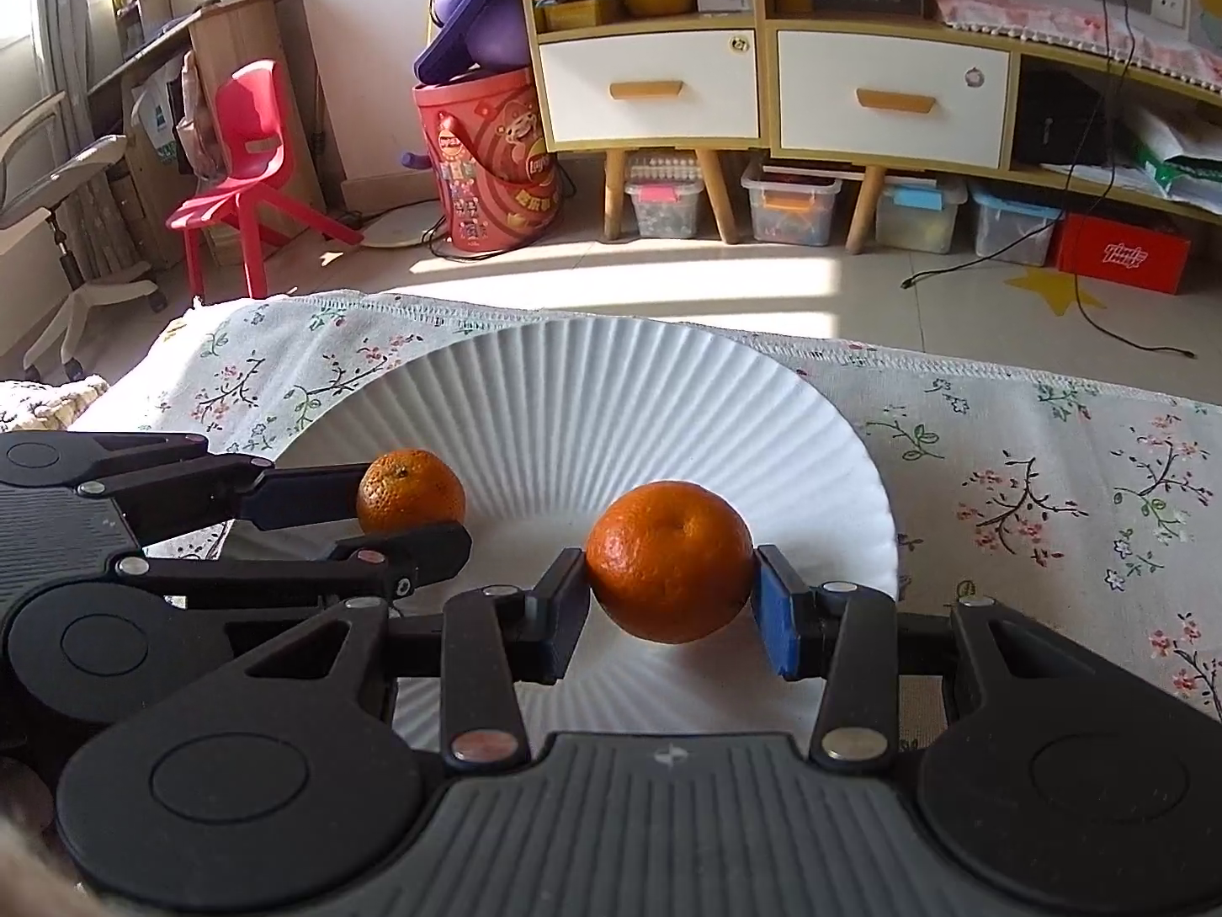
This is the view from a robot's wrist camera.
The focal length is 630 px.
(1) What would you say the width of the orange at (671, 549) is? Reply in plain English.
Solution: The orange at (671, 549) measures 3.6 centimeters across.
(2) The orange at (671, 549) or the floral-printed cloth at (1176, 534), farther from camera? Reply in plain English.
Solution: Of the two, the orange at (671, 549) and the floral-printed cloth at (1176, 534), the farther is the floral-printed cloth.
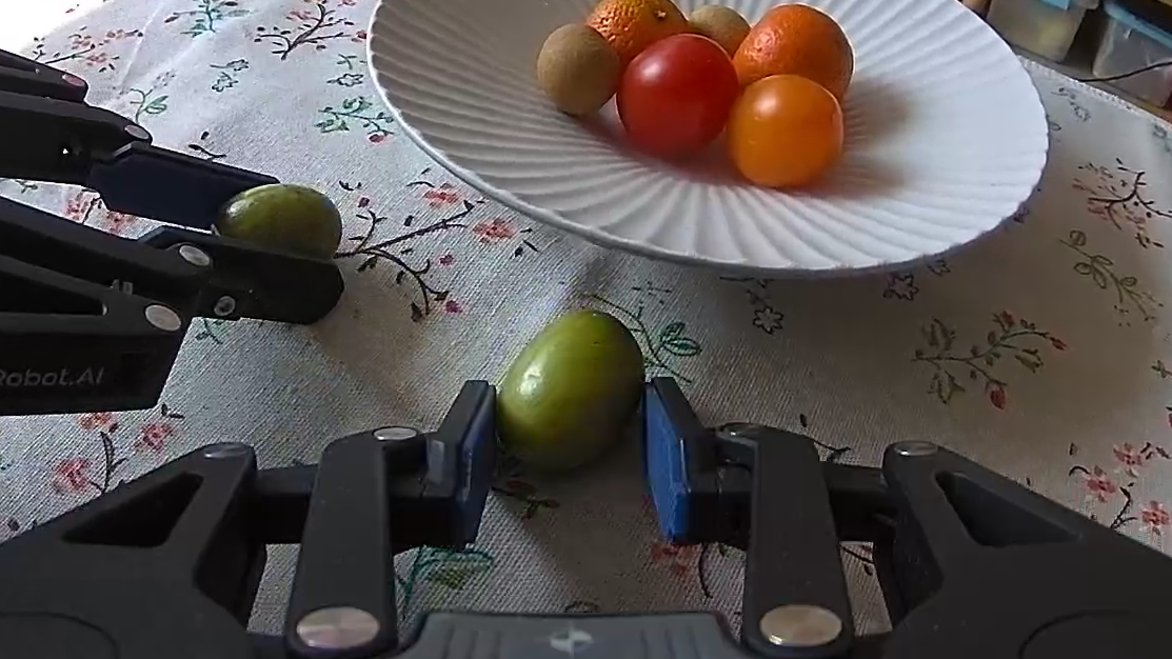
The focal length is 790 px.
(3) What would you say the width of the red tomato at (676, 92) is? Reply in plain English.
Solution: The red tomato at (676, 92) measures 3.6 centimeters across.
